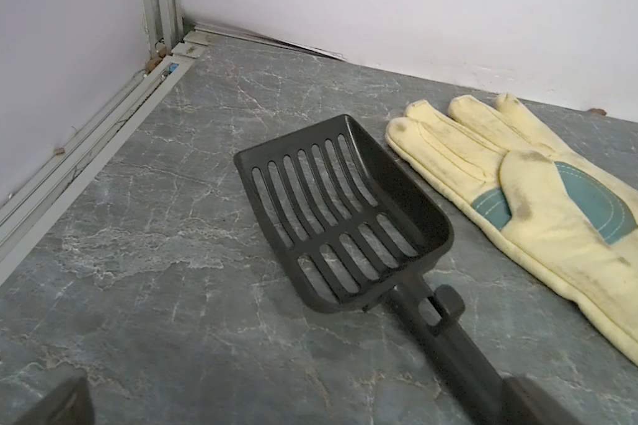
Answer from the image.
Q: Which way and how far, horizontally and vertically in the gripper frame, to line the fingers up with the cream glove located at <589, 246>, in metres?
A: It's 0.184 metres right and 0.070 metres down.
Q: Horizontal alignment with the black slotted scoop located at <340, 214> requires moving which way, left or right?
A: Hmm, right.
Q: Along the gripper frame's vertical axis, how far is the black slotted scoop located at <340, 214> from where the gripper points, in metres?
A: The gripper should go 0.065 metres down.
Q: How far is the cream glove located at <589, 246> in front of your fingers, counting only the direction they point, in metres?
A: 0.144 metres along the approach axis.
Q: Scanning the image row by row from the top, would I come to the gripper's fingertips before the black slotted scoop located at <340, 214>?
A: No.
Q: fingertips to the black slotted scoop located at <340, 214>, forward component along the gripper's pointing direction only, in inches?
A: About 6.7 inches along the axis.
